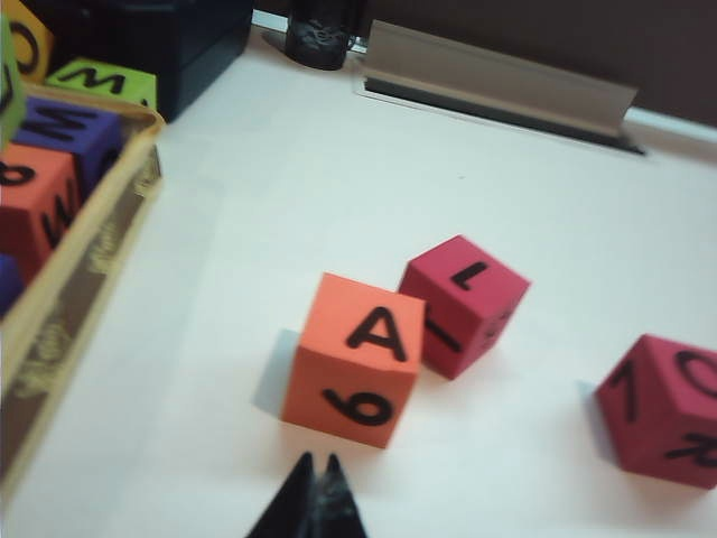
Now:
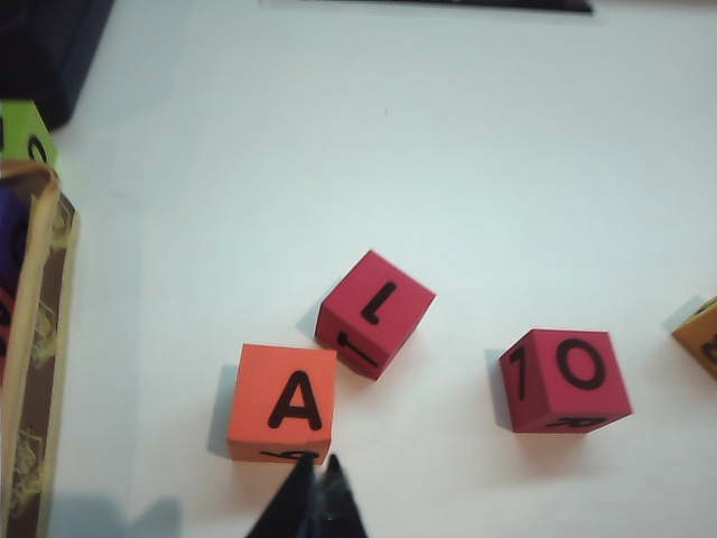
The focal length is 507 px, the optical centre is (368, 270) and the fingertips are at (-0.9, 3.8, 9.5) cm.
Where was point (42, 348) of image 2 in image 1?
[99, 256]
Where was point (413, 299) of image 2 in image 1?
[506, 281]
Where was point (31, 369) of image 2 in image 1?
[82, 264]
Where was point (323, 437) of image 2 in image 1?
[408, 370]
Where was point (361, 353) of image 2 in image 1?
[443, 336]
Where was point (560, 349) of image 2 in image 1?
[679, 357]
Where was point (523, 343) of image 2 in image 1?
[630, 357]
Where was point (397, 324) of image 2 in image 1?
[489, 297]
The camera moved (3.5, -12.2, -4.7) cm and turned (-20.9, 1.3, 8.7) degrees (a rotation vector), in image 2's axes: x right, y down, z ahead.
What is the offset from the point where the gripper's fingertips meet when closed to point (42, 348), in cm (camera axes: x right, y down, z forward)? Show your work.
In image 1: (99, 256)
Lens distortion: small
Without the rotation = (99, 256) rotated by (20.9, -1.3, -8.7) degrees = (52, 107)
Parallax in y = 107 - 348 = -241 px
Pixels from centre = 107 - 270 = -163 px
Depth = (focal length * move down - pixels from centre * move ahead) / parallax = (507 * (-12.2) - (-163) * (-4.7)) / (-241) = (-6185.4 - 766.1) / (-241) = -6951.5 / (-241) = 28.8 cm
Right of the camera ≈ -18.3 cm
Down from the camera ≈ 4.4 cm
From the fingertips = (right, down, depth) - fingertips = (-18.3, 4.4, 28.8) - (-0.9, 3.8, 9.5) = (-17.4, 0.6, 19.3) cm
Between the fingers? no
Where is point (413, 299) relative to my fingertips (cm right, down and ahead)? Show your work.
In image 1: (506, 281)
Lens distortion: small
Without the rotation = (506, 281) rotated by (20.9, -1.3, -8.7) degrees = (488, 68)
Parallax in y = 68 - 299 = -231 px
Pixels from centre = 68 - 270 = -202 px
Depth = (focal length * move down - pixels from centre * move ahead) / parallax = (507 * (-12.2) - (-202) * (-4.7)) / (-231) = (-6185.4 - 949.4) / (-231) = -7134.8 / (-231) = 30.9 cm
Right of the camera = (x - centre x) * depth / focal length = (413 - 368) * 30.9 / 507 = 2.7 cm
Down from the camera = (y - centre y) * depth / focal length = (299 - 270) * 30.9 / 507 = 1.8 cm
From the fingertips = (right, down, depth) - fingertips = (2.7, 1.8, 30.9) - (-0.9, 3.8, 9.5) = (3.6, -2.0, 21.4) cm
Between the fingers? no
